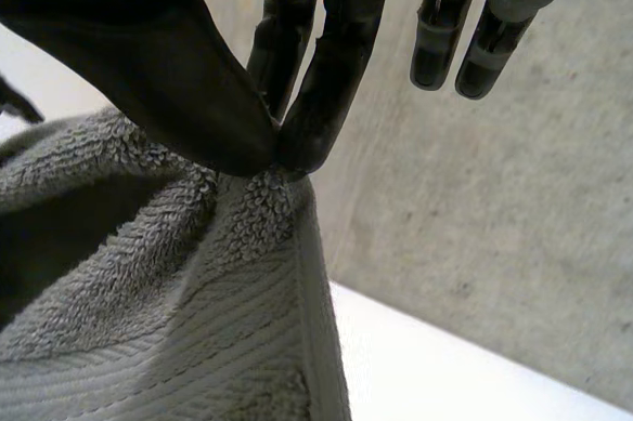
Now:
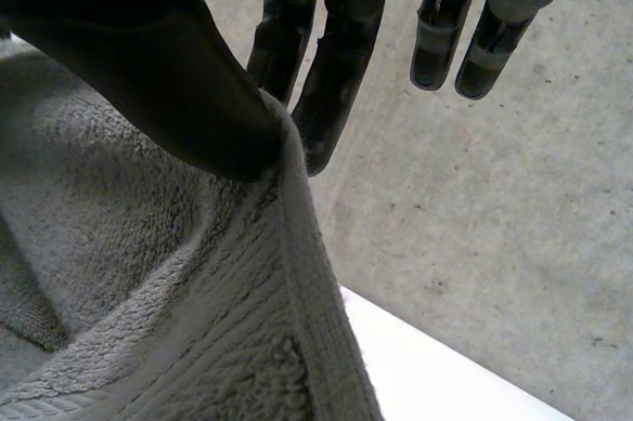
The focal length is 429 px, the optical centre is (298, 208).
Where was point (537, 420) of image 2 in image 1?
[578, 410]
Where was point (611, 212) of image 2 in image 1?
[625, 200]
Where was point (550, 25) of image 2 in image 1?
[542, 28]
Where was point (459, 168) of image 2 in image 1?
[470, 172]
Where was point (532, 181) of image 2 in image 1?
[544, 178]
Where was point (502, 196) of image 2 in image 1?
[516, 195]
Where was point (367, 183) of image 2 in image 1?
[382, 195]
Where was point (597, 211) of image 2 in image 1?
[611, 200]
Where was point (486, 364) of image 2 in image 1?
[519, 359]
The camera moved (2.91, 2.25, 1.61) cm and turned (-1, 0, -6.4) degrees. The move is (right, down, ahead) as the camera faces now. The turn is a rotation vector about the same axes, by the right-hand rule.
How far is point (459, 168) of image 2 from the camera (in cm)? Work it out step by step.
Match in image 1: (470, 172)
Lens distortion: small
With the camera's turn undone = (470, 172) rotated by (1, 0, 6.4) degrees = (474, 184)
Shift in y = 184 - 168 = 16 px
Pixels from centre = 184 - 208 = -24 px
Depth = (focal length × move down - pixels from centre × move ahead) / shift = (429 × 2.25 - (-24) × 1.61) / 16 = (965.25 - (-38.64)) / 16 = 1003.89 / 16 = 62.7 cm
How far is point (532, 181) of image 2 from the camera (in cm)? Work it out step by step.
Match in image 1: (544, 178)
Lens distortion: small
With the camera's turn undone = (544, 178) rotated by (1, 0, 6.4) degrees = (546, 198)
Shift in y = 198 - 181 = 17 px
Pixels from centre = 198 - 208 = -10 px
Depth = (focal length × move down - pixels from centre × move ahead) / shift = (429 × 2.25 - (-10) × 1.61) / 17 = (965.25 - (-16.1)) / 17 = 981.35 / 17 = 57.7 cm
